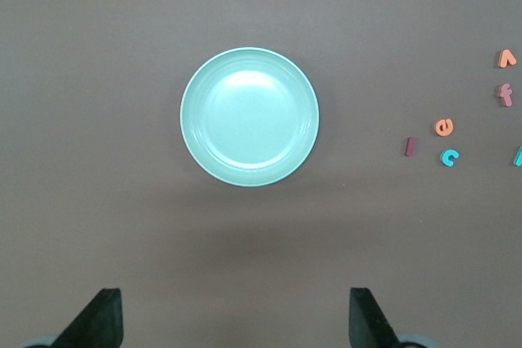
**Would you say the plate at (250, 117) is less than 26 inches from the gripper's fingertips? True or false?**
True.

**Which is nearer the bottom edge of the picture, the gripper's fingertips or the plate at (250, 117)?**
The gripper's fingertips.

